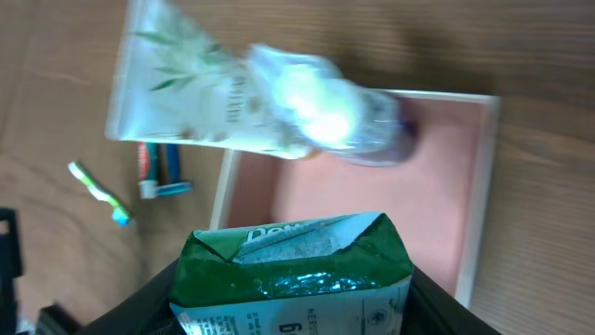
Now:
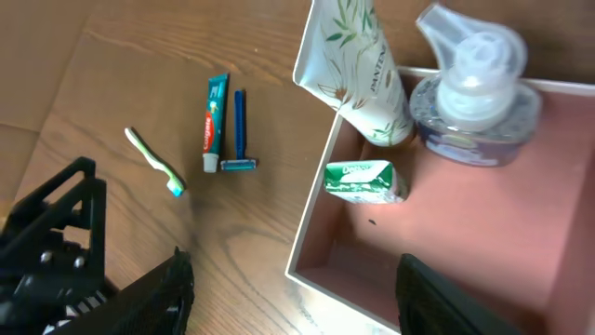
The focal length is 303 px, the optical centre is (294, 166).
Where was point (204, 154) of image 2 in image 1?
[142, 182]
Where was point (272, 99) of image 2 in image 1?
hidden
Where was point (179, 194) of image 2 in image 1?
[126, 222]
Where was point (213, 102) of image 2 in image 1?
hidden
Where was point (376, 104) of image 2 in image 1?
[243, 131]
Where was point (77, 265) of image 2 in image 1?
moved
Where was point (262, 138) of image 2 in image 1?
[194, 159]
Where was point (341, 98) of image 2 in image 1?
[191, 137]
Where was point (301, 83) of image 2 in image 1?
[126, 137]
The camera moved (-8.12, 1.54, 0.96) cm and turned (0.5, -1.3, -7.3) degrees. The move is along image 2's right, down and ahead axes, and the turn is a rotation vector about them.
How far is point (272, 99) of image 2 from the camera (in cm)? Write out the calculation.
Same point in image 1: hidden, so can't triangulate
Depth by eye ≈ 40.0 cm
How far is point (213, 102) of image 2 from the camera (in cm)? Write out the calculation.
Same point in image 1: hidden, so can't triangulate
Depth by eye ≈ 42.6 cm
